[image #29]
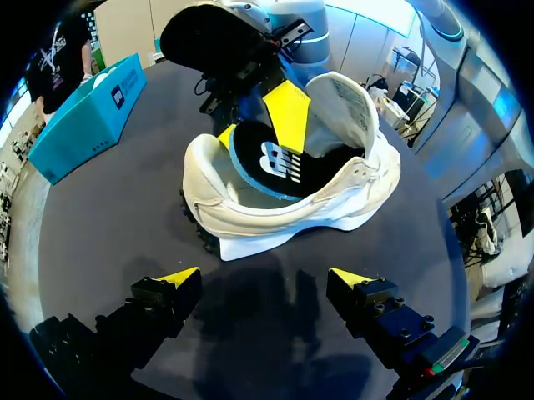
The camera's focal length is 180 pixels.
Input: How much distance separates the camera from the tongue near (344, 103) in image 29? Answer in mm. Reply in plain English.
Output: 107 mm, roughly.
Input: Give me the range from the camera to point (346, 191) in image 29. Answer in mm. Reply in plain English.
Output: Estimated at 127 mm.
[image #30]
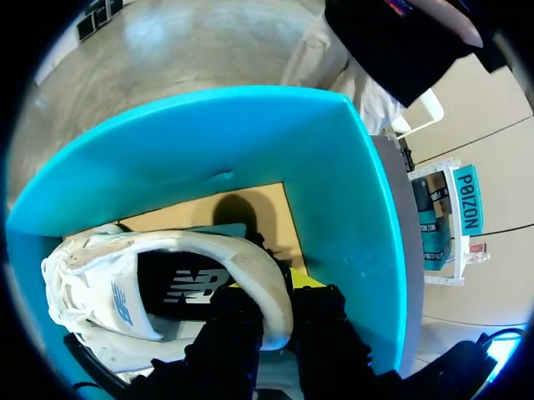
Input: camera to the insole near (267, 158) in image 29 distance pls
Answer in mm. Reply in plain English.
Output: I'd estimate 106 mm.
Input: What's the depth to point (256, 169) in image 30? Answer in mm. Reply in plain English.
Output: About 156 mm.
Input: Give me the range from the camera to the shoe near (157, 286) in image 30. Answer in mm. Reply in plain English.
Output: Its depth is about 112 mm.
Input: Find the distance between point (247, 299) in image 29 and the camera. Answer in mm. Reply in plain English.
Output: Looks like 165 mm.
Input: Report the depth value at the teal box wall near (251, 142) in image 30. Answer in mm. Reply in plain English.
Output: It's roughly 110 mm from the lens.
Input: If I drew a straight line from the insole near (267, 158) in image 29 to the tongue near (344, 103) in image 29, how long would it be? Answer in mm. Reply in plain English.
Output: Around 74 mm, point to point.
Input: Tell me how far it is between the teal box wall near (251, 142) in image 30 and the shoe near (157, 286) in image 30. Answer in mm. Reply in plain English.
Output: approx 140 mm
